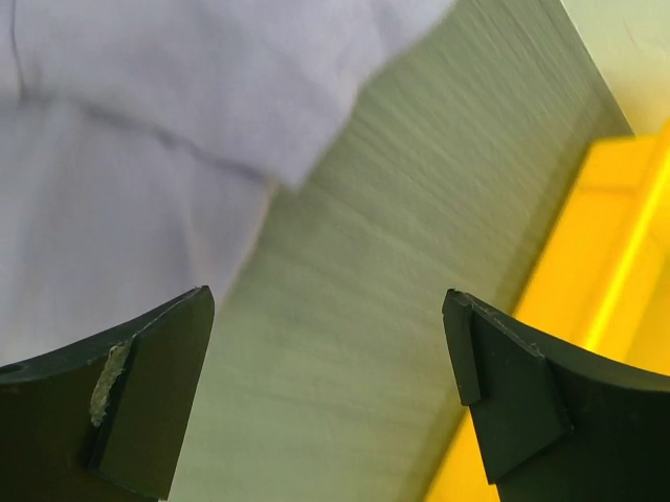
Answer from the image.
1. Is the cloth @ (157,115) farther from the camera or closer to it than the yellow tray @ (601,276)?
Closer.
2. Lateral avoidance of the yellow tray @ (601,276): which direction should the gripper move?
Left.
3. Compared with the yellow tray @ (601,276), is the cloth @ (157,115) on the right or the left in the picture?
Left.
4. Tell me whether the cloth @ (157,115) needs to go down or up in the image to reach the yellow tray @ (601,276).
Down.
